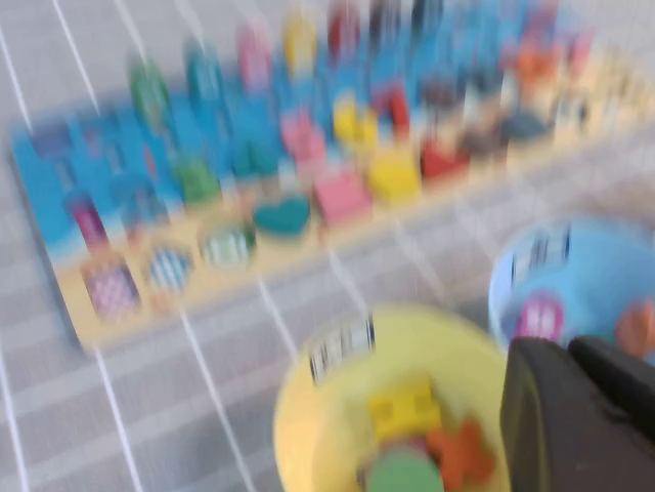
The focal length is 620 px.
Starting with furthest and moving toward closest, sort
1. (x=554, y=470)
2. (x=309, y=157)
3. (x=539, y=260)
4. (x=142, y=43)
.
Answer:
(x=142, y=43), (x=309, y=157), (x=539, y=260), (x=554, y=470)

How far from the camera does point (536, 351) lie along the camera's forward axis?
10.7 centimetres

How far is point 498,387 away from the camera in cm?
28.9

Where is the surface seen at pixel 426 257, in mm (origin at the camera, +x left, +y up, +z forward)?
(-58, -3, 376)

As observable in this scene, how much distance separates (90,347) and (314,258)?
13.3 cm

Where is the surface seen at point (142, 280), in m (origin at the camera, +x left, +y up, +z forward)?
(0.106, -0.016, 0.356)

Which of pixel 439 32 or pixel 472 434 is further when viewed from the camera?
pixel 439 32

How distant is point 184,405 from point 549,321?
19.4 centimetres

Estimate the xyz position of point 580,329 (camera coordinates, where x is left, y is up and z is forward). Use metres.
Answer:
(-0.136, -0.042, 0.339)

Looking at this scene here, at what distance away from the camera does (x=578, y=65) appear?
1.626ft

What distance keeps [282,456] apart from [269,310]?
106 mm

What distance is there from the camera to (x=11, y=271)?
0.364 meters

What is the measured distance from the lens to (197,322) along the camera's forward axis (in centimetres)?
34.6

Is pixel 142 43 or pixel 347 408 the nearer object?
pixel 347 408

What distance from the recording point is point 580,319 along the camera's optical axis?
34.3cm

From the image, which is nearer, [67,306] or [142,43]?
[67,306]

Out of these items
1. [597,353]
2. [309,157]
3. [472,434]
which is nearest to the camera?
[597,353]

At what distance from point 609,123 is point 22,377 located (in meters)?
0.415

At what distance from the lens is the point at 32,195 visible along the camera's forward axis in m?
0.390

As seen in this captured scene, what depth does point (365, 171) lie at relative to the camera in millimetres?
408

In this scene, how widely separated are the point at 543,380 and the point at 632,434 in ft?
0.057

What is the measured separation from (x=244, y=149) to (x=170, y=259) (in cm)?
9.5

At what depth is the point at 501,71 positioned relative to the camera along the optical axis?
1.595 feet
